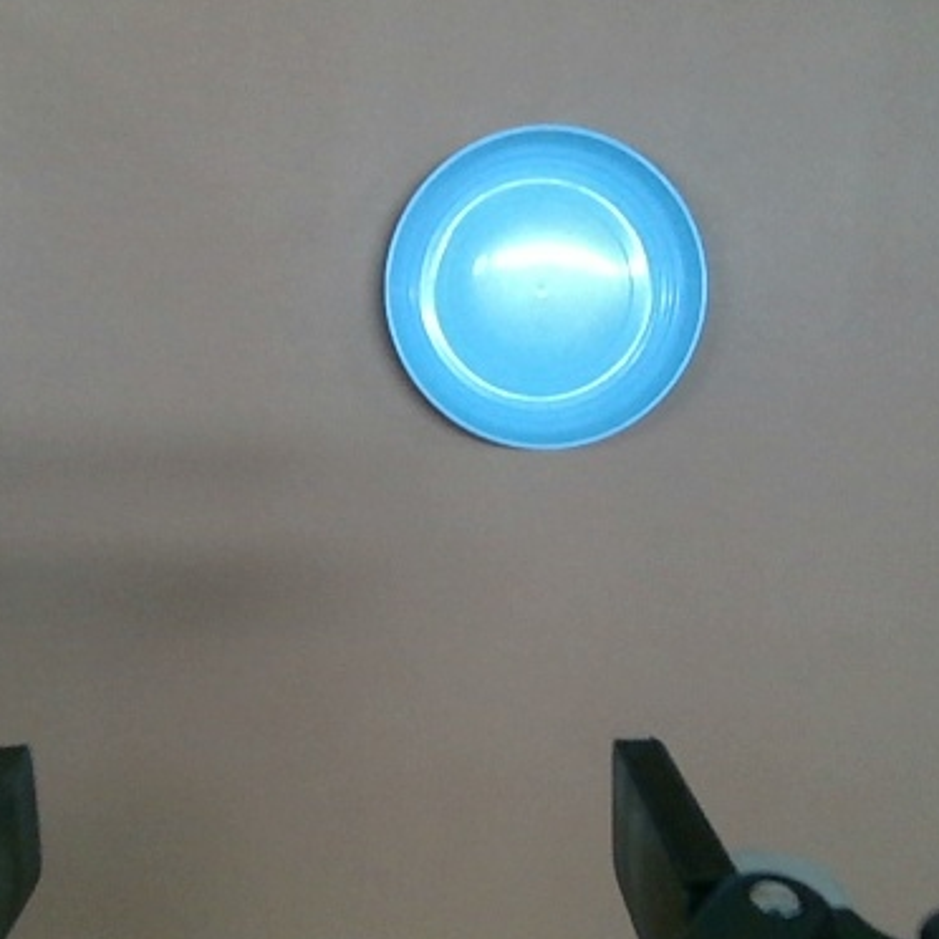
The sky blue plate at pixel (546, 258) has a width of twenty centimetres.
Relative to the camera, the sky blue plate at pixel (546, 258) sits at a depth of sixty-one centimetres.
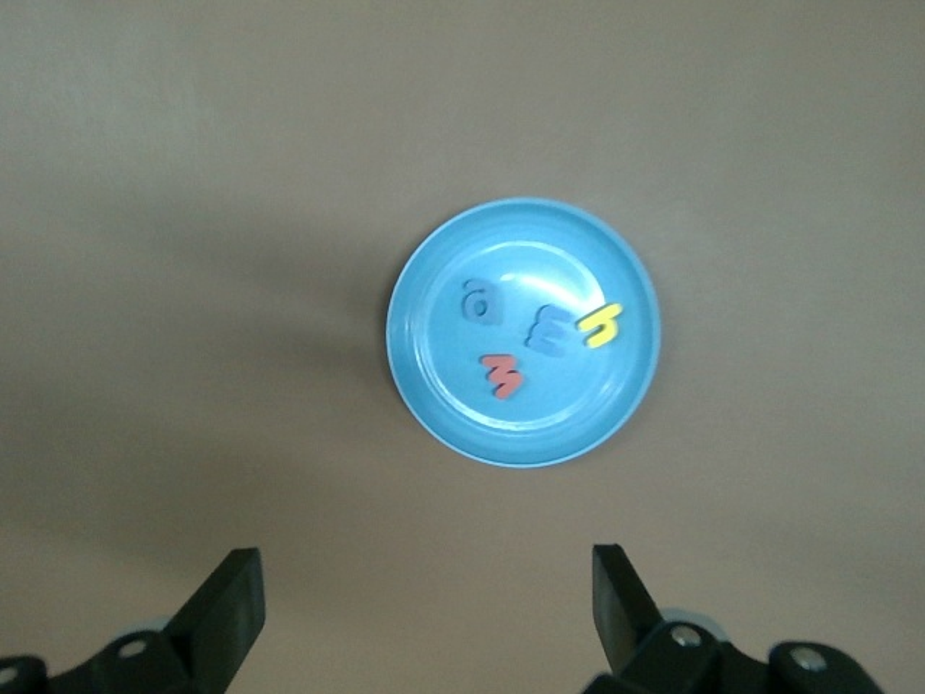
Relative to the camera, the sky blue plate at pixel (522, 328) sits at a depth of forty-two centimetres.
